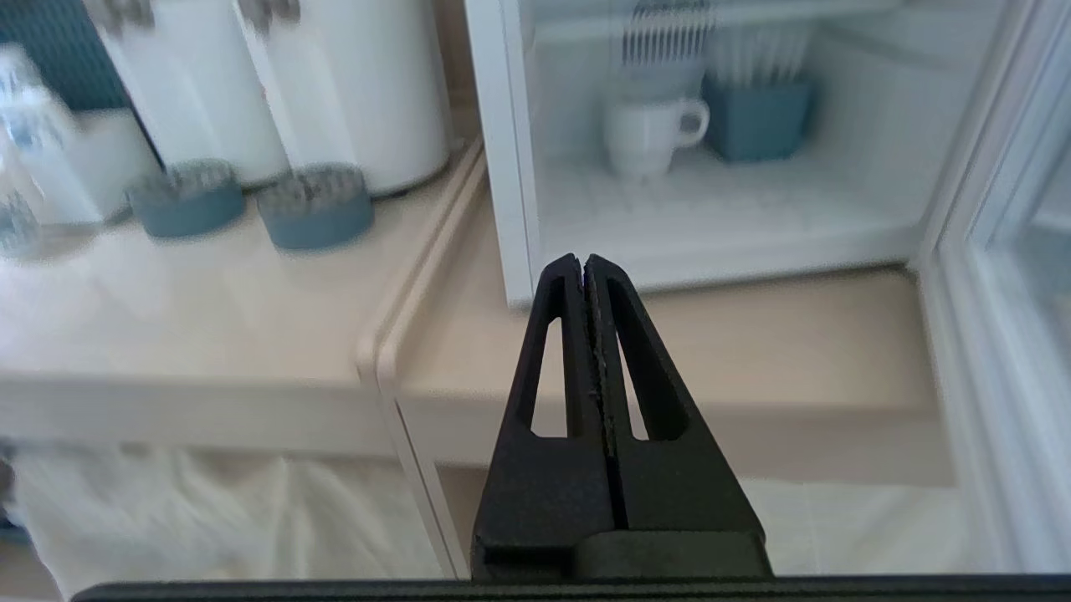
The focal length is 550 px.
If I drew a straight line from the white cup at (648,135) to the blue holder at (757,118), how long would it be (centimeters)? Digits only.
10.9
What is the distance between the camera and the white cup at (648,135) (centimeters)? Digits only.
50.7
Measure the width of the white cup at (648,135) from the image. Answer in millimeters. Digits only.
91
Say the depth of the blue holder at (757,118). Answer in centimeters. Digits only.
52.0
